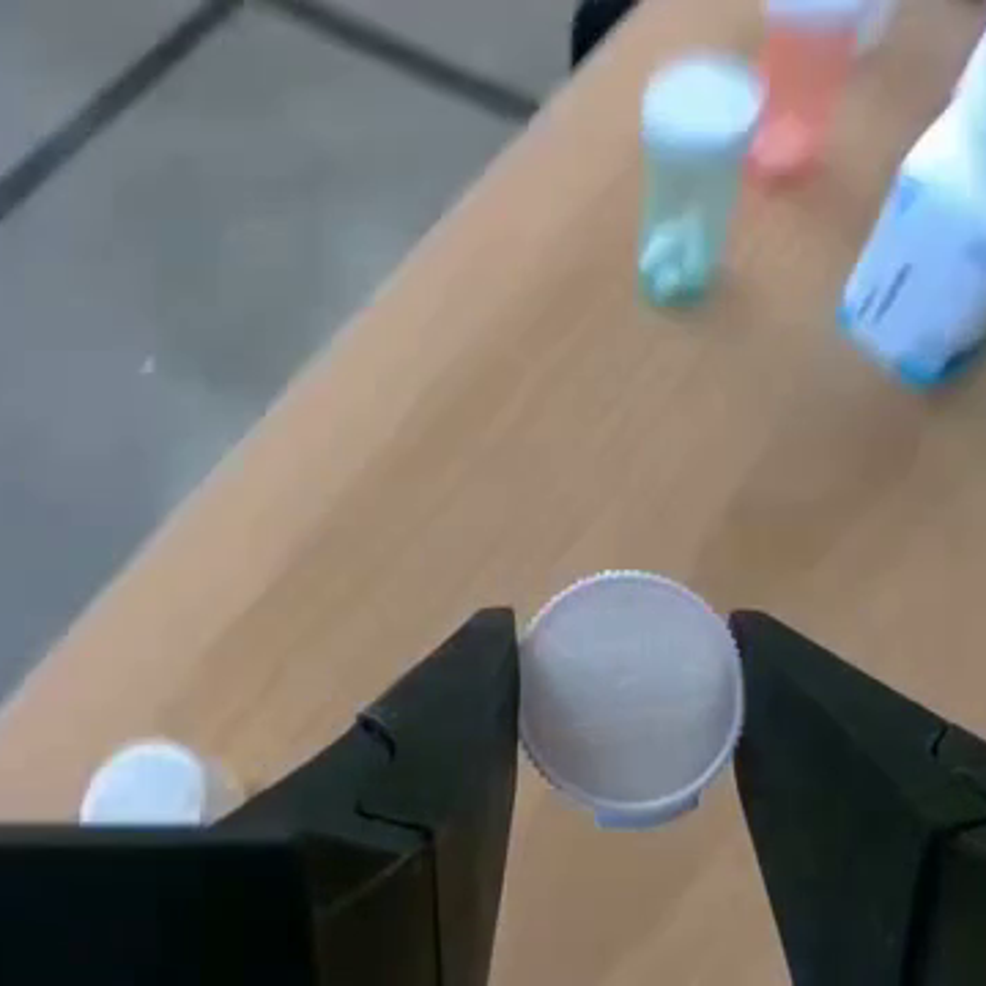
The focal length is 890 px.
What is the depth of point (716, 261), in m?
0.25
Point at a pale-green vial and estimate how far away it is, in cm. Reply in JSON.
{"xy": [688, 179], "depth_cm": 21.4}
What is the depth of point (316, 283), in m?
1.46
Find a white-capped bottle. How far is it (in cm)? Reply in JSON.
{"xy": [625, 699], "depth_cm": 9.7}
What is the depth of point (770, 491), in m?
0.23
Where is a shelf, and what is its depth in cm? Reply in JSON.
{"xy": [497, 466], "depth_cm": 23.1}
